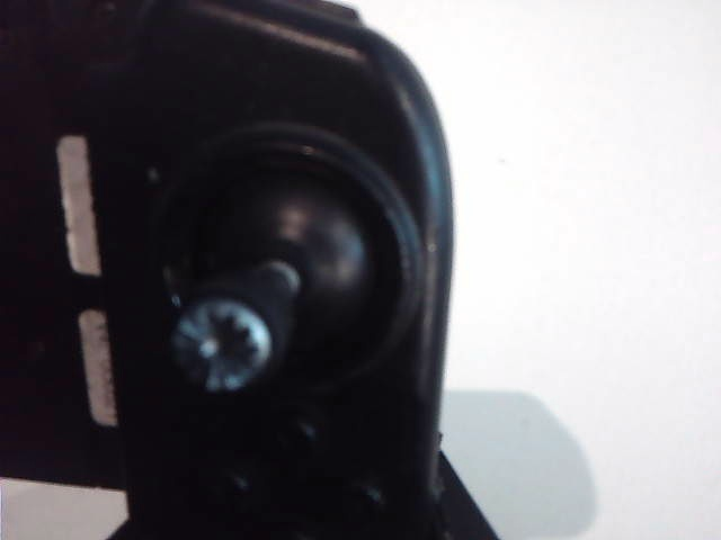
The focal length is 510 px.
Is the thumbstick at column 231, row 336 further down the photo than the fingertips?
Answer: No.
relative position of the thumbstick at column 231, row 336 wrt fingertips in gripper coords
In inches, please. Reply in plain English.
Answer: Looks like 0.2 inches to the left, 1.9 inches up and 0.9 inches back.
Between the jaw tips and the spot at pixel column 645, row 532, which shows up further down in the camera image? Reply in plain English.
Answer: In the camera image, the spot at pixel column 645, row 532 appears further down.
